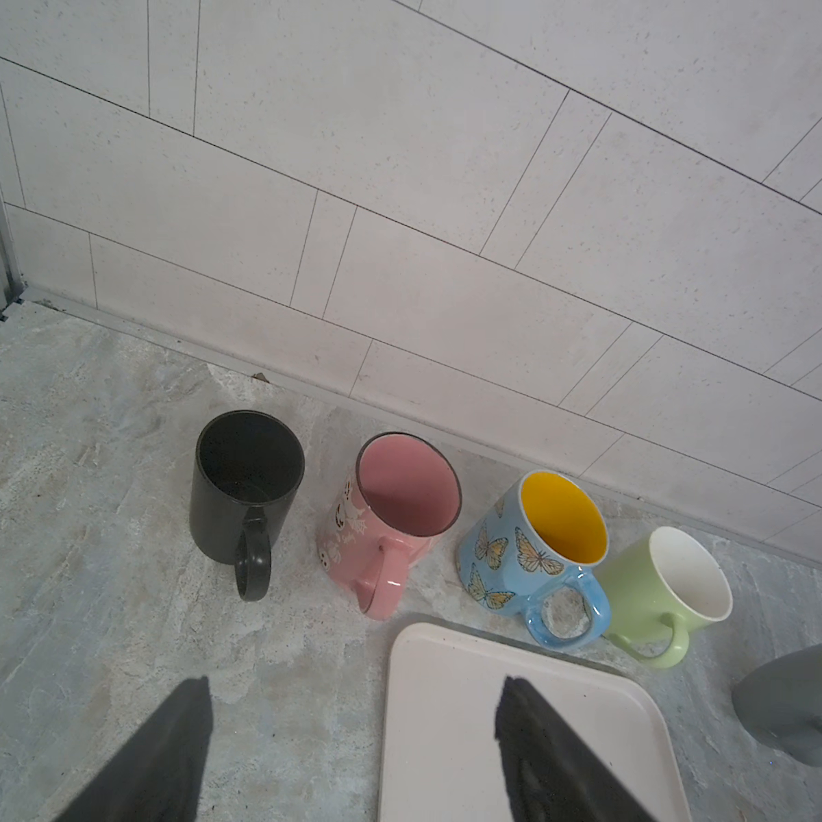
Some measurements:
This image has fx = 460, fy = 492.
### If the image were rotated 180 degrees in its own plane, which side of the pink mug @ (401, 498) would the black mug @ (250, 452) be on, left or right?
right

### If the black mug @ (250, 452) and the blue butterfly mug @ (533, 549) are sorted by x with reverse=True, which ends up last, the blue butterfly mug @ (533, 549) or the black mug @ (250, 452)?
the black mug

### Would shifting the blue butterfly mug @ (533, 549) to the right, in the camera's view, reduce its clearance from the pink mug @ (401, 498)?
no

